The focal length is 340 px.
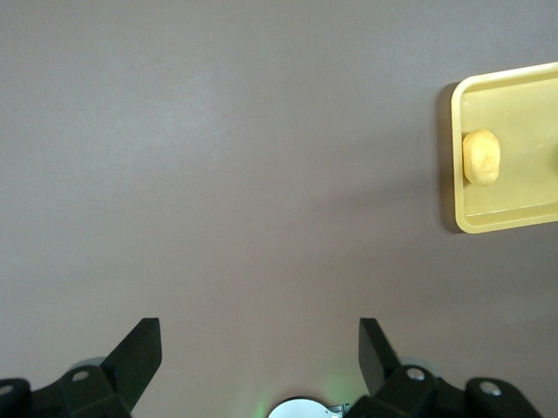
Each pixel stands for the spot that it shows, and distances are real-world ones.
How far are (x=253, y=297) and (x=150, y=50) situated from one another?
458 millimetres

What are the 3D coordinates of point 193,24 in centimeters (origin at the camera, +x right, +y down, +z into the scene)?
(-14.1, -30.0, 53.5)

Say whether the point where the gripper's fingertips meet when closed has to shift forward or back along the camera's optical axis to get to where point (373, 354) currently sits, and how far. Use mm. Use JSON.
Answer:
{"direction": "back", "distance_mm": 41}

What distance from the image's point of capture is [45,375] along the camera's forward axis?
669 millimetres

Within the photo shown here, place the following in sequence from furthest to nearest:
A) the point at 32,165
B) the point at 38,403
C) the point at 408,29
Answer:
the point at 32,165 > the point at 408,29 > the point at 38,403

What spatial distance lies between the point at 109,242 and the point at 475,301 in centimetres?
68.3

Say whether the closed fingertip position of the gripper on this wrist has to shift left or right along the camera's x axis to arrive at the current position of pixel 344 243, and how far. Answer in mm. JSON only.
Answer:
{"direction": "right", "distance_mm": 124}

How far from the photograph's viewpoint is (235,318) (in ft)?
2.094

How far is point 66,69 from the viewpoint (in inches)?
21.60

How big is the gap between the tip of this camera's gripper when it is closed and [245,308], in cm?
48.8

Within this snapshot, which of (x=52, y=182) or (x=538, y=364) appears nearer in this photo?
(x=52, y=182)

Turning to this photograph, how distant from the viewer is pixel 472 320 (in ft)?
2.076

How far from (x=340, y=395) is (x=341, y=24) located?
0.682 meters

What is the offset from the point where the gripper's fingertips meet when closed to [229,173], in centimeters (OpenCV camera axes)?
(-7.9, -13.0, 41.9)

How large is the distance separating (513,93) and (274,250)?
0.482 metres

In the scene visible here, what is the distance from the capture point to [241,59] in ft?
1.793

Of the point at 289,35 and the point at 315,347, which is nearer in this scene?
the point at 289,35

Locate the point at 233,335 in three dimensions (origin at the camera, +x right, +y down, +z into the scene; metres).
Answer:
(-0.093, 0.236, 0.646)

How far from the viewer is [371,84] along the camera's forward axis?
0.552 meters

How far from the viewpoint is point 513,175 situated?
0.582 m

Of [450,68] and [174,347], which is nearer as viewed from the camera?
[450,68]

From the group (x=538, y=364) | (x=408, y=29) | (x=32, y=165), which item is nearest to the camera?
(x=408, y=29)

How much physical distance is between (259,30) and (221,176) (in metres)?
0.244

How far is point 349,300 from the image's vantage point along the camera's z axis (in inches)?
24.77

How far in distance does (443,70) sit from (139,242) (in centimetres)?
59.5

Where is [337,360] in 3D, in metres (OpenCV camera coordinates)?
(0.110, 0.290, 0.657)

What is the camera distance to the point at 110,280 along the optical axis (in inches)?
24.60
